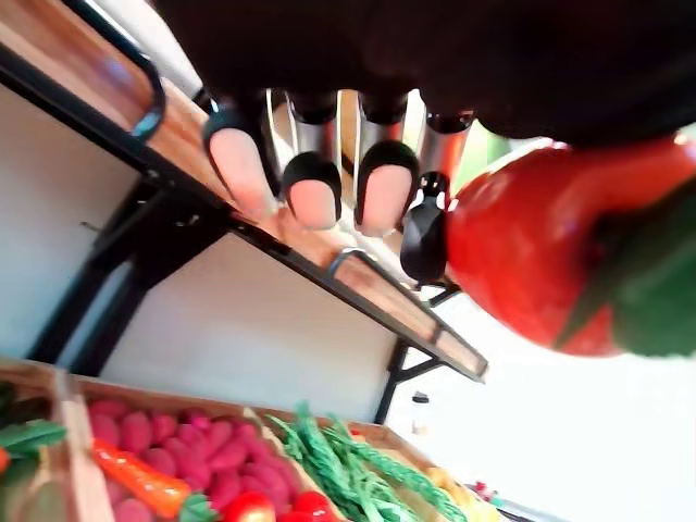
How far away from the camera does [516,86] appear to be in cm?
6.0

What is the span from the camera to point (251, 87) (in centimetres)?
9.9

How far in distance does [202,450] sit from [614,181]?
51.1cm

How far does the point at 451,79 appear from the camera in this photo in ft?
0.215

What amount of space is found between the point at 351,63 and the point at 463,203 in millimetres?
59

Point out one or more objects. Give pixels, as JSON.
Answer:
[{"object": "carrot", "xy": [144, 482]}]

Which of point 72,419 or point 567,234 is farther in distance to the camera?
point 72,419

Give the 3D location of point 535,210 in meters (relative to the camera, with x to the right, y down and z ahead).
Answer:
(0.049, -0.016, 0.089)

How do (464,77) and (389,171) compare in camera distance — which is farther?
(389,171)

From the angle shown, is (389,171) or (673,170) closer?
(673,170)

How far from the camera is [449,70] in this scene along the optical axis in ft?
0.210

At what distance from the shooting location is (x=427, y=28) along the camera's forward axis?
0.061 metres

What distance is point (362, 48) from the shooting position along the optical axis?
69 millimetres

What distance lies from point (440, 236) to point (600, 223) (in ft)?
0.147

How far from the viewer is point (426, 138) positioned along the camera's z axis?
0.373ft

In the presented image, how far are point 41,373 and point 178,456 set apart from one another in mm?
226

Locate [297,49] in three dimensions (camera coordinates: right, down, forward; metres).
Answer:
(-0.013, -0.050, 0.074)

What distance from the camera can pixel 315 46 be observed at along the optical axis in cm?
7.2
